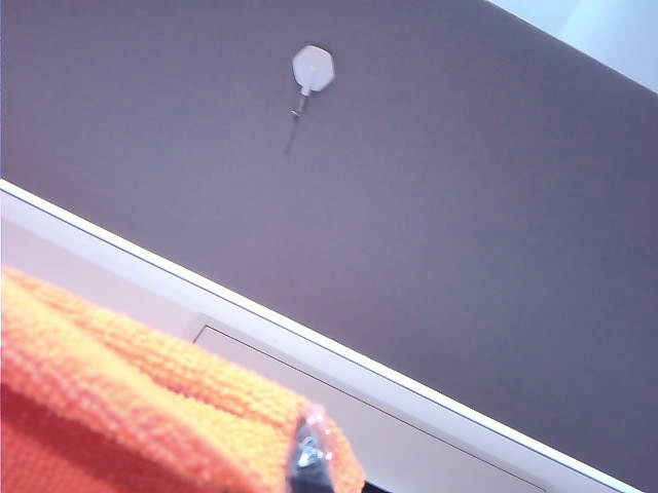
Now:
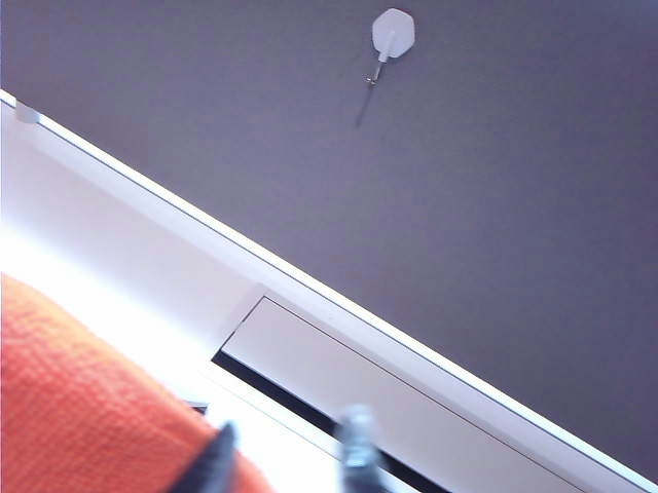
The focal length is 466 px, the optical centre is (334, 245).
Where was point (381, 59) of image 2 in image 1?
[304, 92]
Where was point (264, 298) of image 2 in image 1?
[206, 327]
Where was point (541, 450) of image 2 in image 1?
[480, 444]
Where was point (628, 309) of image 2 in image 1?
[544, 308]
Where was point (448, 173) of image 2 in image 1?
[375, 195]
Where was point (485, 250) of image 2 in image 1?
[415, 263]
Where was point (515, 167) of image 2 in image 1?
[435, 188]
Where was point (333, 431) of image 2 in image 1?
hidden
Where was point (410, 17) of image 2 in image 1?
[328, 54]
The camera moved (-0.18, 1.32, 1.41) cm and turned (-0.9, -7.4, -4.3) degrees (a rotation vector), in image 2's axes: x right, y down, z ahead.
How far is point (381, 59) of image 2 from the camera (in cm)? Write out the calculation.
Match in image 1: (304, 92)
Lens distortion: small
Corrected for the turn = (304, 92) rotated by (0.9, 7.4, 4.3) degrees = (376, 84)
Disparity in y = 84 - 59 = 25 px
Pixels from centre = 84 - 245 = -161 px
Depth = (focal length × move down - pixels from centre × move ahead) / disparity = (466 × 1.32 - (-161) × 1.41) / 25 = (615.12 - (-227.01)) / 25 = 842.13 / 25 = 33.7 cm
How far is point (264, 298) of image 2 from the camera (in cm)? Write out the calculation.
Match in image 1: (206, 327)
Lens distortion: small
Corrected for the turn = (206, 327) rotated by (0.9, 7.4, 4.3) degrees = (264, 310)
Disparity in y = 310 - 298 = 12 px
Pixels from centre = 310 - 245 = 65 px
Depth = (focal length × move down - pixels from centre × move ahead) / disparity = (466 × 1.32 - 65 × 1.41) / 12 = (615.12 - 91.65) / 12 = 523.47 / 12 = 43.6 cm
